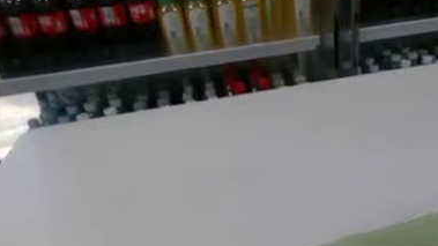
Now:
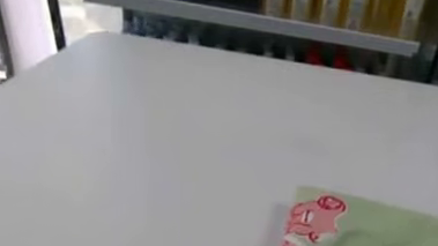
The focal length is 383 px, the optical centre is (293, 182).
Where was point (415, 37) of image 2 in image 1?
[313, 31]
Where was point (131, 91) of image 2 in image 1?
[82, 178]
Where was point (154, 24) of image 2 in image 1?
[70, 95]
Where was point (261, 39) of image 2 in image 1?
[178, 75]
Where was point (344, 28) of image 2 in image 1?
[249, 43]
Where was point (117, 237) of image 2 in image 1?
out of view
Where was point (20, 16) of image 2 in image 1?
out of view
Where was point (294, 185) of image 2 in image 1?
[244, 210]
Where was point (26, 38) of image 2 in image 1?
out of view
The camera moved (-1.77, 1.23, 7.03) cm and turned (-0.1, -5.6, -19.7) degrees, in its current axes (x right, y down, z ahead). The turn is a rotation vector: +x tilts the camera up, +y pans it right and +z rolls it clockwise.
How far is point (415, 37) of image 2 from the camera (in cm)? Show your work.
In image 1: (313, 31)
Lens distortion: small
Corrected for the turn = (313, 31) rotated by (0.1, 5.6, 19.7) degrees = (401, 50)
Disparity in x = 401 − 415 = -14 px
Pixels from centre = 401 − 293 = 108 px
Depth = (focal length × move right − pixels from centre × move ahead) ÷ disparity = (383 × (-1.77) − 108 × 7.03) ÷ (-14) = (-677.91 − 759.24) ÷ (-14) = -1437.15 ÷ (-14) = 102.7 cm
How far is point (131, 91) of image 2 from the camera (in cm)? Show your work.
In image 1: (82, 178)
Lens distortion: small
Corrected for the turn = (82, 178) rotated by (0.1, 5.6, 19.7) degrees = (141, 116)
Disparity in y = 116 − 91 = 25 px
Pixels from centre = 116 − 182 = -66 px
Depth = (focal length × move down − pixels from centre × move ahead) ÷ disparity = (383 × 1.23 − (-66) × 7.03) ÷ 25 = (471.09 − (-463.98)) ÷ 25 = 935.07 ÷ 25 = 37.4 cm
